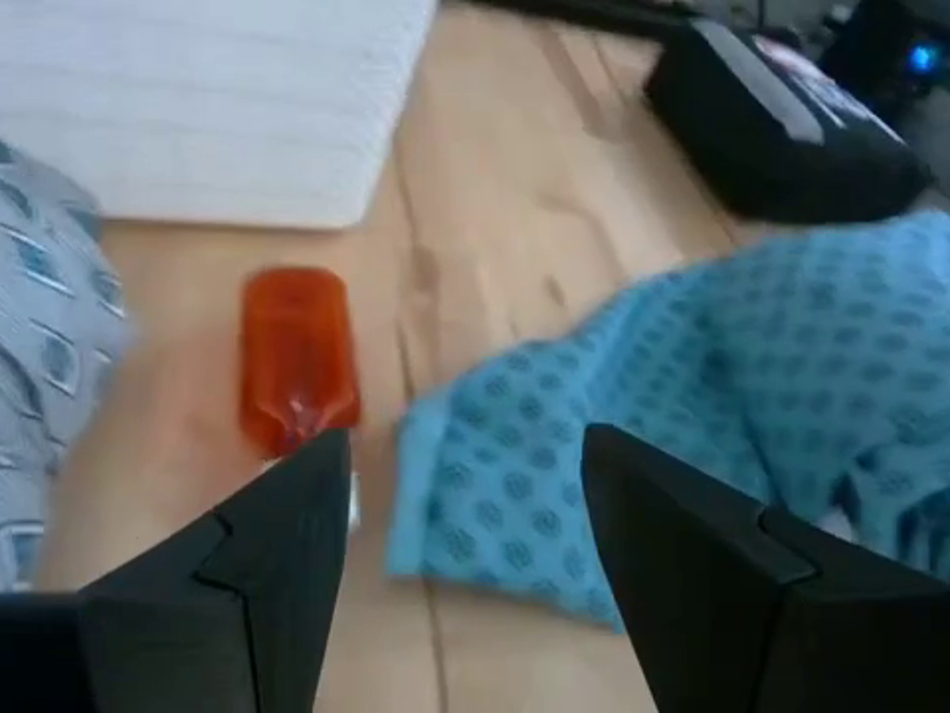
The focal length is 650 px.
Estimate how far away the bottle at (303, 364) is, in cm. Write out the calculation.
Physical size: about 4.1 cm
Edges: (240, 364), (357, 364)
Size in the image = 357 - 240 = 117 px
Distance from the camera = focal length * physical size / size in the image = 650 * 4.1 / 117 = 22.8 cm
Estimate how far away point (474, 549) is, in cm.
20.4
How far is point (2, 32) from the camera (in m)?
0.21
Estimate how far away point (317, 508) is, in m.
0.08
